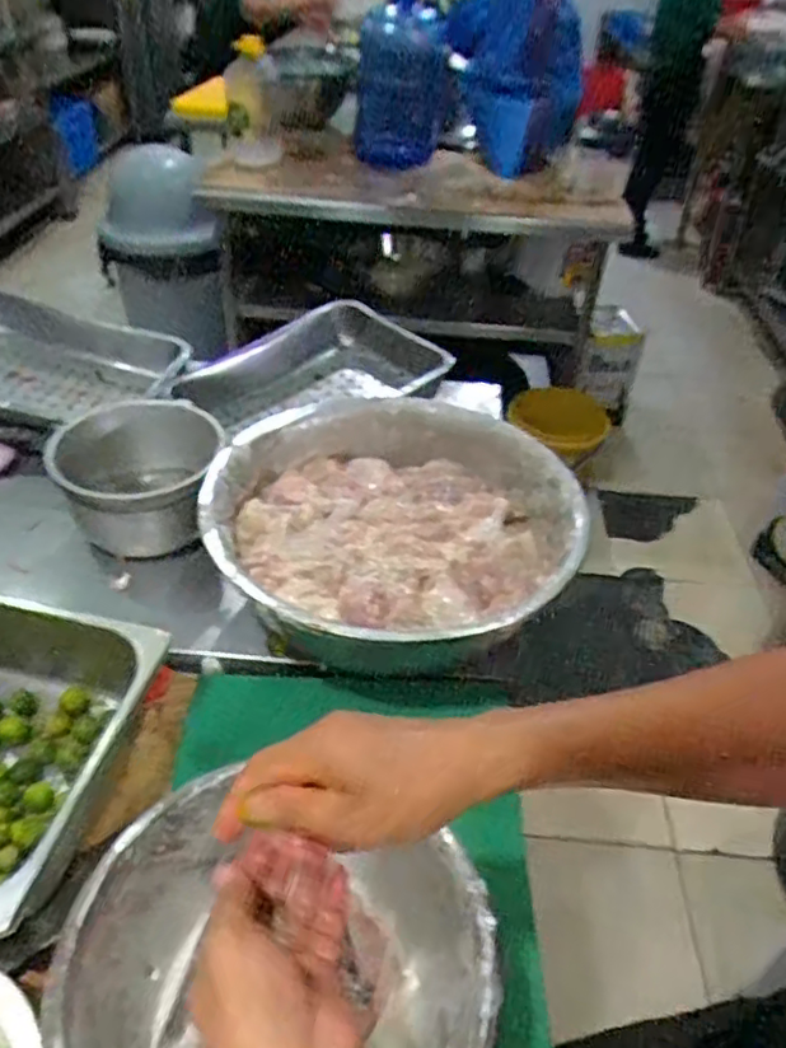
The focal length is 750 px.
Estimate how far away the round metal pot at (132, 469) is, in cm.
88.3
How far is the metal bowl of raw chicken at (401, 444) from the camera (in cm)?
81.1
